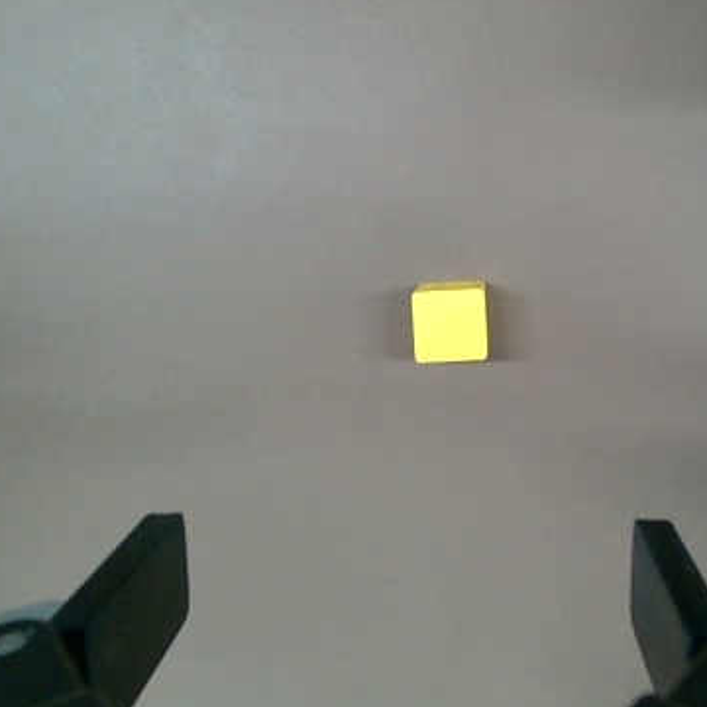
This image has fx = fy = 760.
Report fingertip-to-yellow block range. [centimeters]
35.5 centimetres
